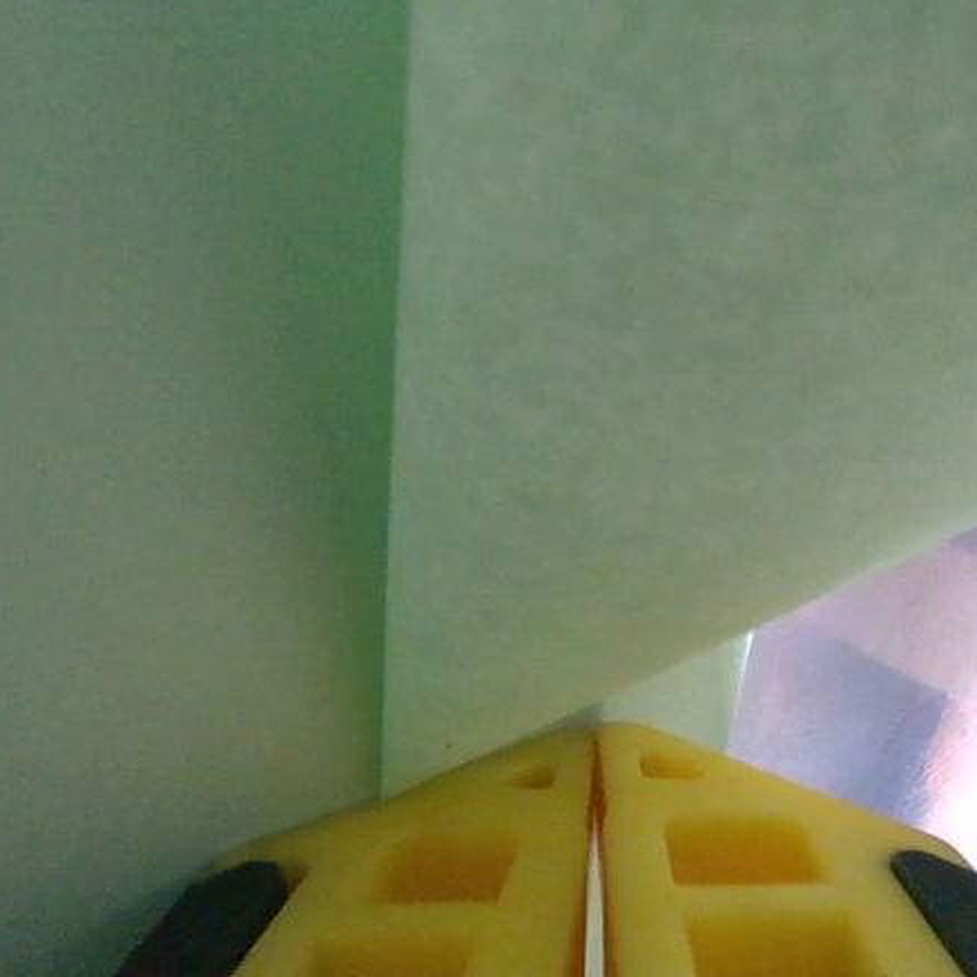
Q: Does the robot need to move its hand up or down, as its camera sees things, to point at the folded green paper at (x=790, y=242)? Answer in a sentence.
A: For pointing at the folded green paper at (x=790, y=242), the required shift in the wrist image is up.
Q: Measure the sideways offset of the folded green paper at (x=790, y=242) from the jaws. I need it in m. Answer in a sentence.
A: The TCP must translate sideways to align with the folded green paper at (x=790, y=242), by 0.017 metres to the right.
Q: Give the along-axis distance from the fingertip plane to the folded green paper at (x=790, y=242). I need it in m. Answer in a sentence.
A: Looking down the gripper's axis, the fingertips are behind the folded green paper at (x=790, y=242) by 0.005 metres.
